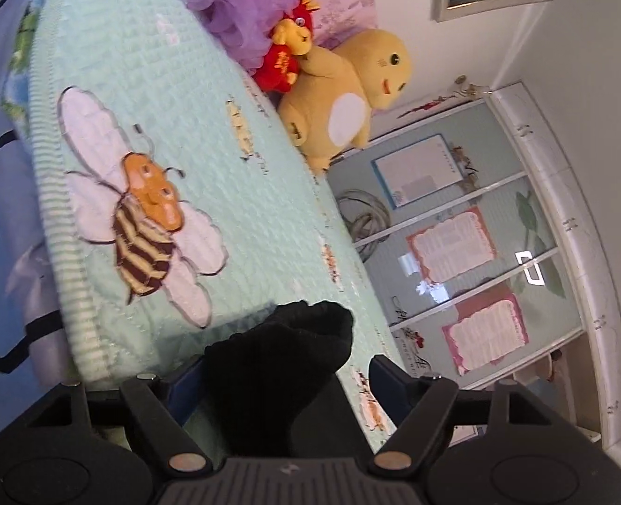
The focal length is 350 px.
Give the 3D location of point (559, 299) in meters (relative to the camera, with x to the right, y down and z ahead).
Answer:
(1.959, 0.326, 2.209)

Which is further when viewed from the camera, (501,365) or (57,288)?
(501,365)

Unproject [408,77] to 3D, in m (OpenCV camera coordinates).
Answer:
(0.389, -0.687, 1.215)

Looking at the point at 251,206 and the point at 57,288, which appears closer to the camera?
the point at 57,288

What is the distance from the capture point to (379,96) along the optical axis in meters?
1.207

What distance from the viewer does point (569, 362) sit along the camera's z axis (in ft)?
7.666

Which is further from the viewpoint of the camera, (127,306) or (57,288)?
(127,306)

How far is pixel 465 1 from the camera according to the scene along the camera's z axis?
4.182ft

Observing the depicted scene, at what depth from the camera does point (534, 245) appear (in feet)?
7.544

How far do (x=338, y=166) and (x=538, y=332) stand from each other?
2033 mm

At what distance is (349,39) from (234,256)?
116.8 cm

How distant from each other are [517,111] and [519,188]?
2.168ft

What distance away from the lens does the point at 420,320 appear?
245.7cm

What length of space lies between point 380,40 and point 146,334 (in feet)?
4.130

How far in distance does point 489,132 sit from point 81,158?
114.57 inches

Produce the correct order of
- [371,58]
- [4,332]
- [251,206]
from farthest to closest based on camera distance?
[371,58] > [251,206] > [4,332]

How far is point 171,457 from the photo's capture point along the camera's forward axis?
57mm

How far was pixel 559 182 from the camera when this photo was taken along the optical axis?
224.0 cm

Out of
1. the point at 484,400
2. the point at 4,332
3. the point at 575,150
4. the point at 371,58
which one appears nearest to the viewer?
the point at 484,400

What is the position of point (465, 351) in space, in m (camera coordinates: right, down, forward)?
(1.172, 0.718, 2.362)

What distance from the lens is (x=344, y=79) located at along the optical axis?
108.3 centimetres

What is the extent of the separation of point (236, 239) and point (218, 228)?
30mm

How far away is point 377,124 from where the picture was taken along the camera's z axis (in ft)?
7.904
